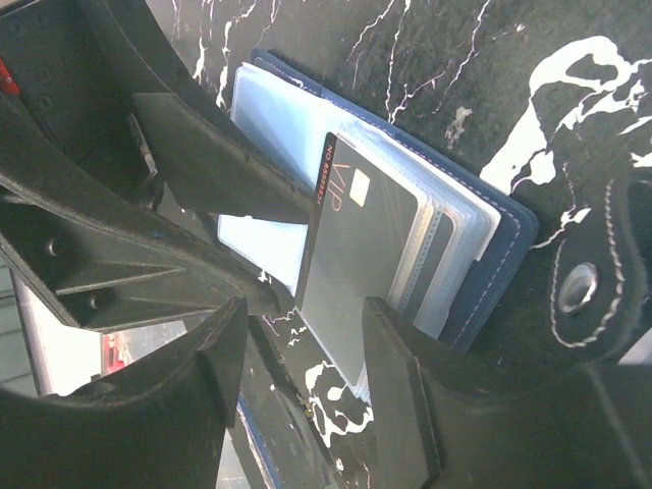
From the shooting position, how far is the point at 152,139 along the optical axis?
18.6 centimetres

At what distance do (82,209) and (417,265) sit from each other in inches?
4.08

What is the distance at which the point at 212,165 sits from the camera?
18.7cm

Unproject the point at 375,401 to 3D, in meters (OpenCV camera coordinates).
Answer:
(0.014, 0.044, 0.123)

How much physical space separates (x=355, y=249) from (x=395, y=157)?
0.121 feet

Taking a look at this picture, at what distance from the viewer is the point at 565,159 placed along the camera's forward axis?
0.365 feet

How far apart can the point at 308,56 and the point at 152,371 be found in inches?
5.84

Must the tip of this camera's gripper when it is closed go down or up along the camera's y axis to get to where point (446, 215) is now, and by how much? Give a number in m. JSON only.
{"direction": "up", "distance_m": 0.029}

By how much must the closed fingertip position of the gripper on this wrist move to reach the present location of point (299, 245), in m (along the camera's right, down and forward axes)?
(-0.005, -0.020, 0.044)

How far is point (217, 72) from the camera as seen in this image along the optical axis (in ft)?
0.840

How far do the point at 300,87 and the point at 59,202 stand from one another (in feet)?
0.331

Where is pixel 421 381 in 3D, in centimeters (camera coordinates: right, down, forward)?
(1.7, 2.4, 7.8)

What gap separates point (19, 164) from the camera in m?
0.122

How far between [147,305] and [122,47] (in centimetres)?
9.8

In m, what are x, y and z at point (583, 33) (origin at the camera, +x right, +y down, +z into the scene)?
(0.059, -0.048, 0.103)

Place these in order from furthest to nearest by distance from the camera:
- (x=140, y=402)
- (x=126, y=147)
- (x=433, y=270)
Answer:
1. (x=126, y=147)
2. (x=433, y=270)
3. (x=140, y=402)

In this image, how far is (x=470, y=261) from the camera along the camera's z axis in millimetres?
127

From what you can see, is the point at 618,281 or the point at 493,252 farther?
the point at 493,252

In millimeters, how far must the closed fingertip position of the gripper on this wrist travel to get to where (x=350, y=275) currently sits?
25

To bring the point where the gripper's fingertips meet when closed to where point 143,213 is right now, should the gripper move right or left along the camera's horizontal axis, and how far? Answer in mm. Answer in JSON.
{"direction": "left", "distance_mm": 53}

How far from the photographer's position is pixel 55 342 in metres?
1.741

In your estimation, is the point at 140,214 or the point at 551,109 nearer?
the point at 551,109

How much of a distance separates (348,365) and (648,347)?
0.104 metres

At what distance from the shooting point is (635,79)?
0.097 meters

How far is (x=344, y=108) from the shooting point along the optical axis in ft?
0.545

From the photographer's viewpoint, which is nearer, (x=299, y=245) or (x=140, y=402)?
(x=140, y=402)

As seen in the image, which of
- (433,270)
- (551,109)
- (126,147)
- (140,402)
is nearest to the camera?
(140,402)
